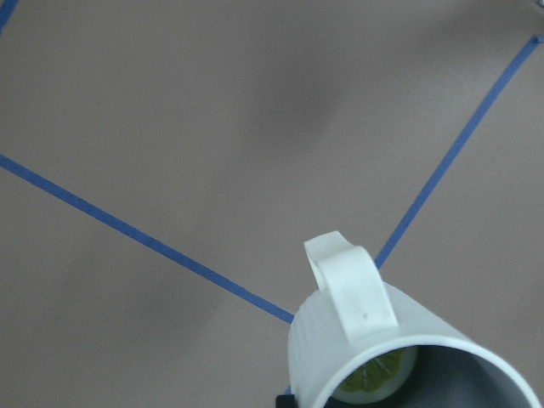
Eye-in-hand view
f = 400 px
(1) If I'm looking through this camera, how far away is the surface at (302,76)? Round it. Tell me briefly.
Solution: The surface at (302,76) appears at a camera distance of 0.35 m.
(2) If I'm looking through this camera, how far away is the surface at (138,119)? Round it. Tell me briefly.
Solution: The surface at (138,119) appears at a camera distance of 0.34 m.
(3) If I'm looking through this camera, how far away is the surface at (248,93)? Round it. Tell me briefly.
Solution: The surface at (248,93) appears at a camera distance of 0.35 m.
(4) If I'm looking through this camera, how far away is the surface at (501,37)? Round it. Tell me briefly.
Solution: The surface at (501,37) appears at a camera distance of 0.36 m.
